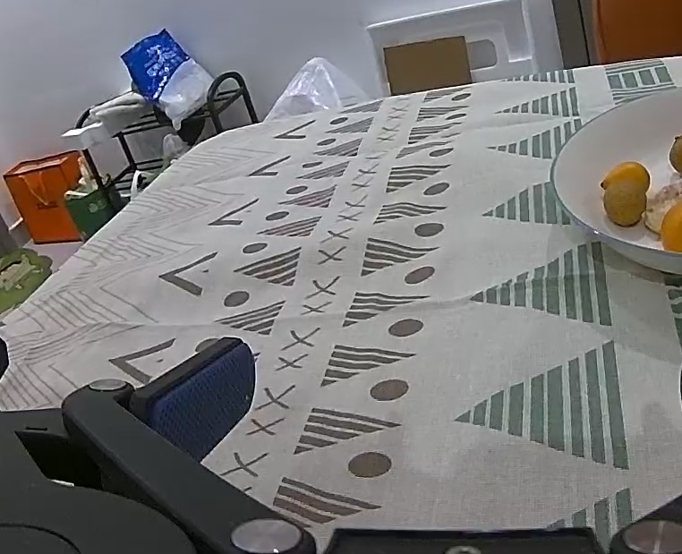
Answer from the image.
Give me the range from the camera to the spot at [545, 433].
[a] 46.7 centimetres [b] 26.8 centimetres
b
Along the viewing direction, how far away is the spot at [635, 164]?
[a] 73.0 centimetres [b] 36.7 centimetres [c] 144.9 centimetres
b
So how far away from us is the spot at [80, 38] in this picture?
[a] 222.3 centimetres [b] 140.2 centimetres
a
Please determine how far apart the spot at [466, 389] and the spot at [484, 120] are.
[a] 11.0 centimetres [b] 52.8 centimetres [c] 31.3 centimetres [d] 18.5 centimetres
c
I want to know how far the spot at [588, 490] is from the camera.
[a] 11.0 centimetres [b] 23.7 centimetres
b
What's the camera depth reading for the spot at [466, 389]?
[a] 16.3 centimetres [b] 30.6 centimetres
b
